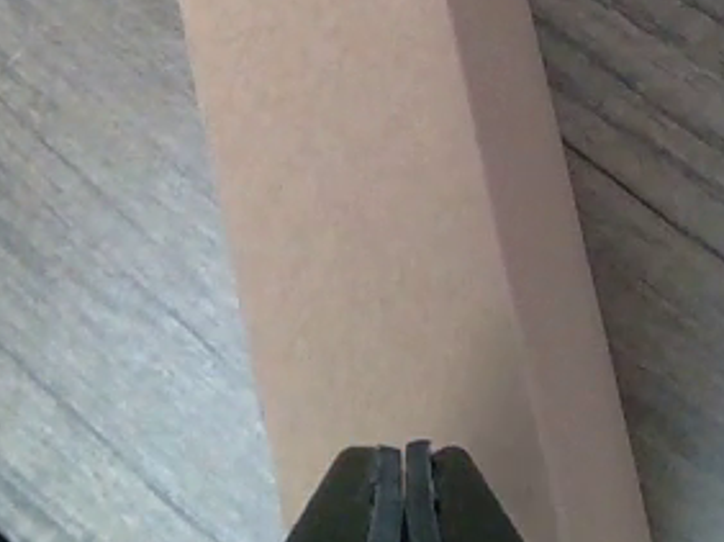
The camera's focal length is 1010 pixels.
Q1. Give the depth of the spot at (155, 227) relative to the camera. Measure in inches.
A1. 10.6

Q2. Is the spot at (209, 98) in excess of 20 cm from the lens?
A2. nope

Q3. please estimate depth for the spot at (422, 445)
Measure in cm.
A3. 9.6

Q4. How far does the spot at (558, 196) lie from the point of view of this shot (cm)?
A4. 19.4

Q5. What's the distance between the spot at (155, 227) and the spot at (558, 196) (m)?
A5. 0.119

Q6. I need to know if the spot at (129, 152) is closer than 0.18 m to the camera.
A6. nope

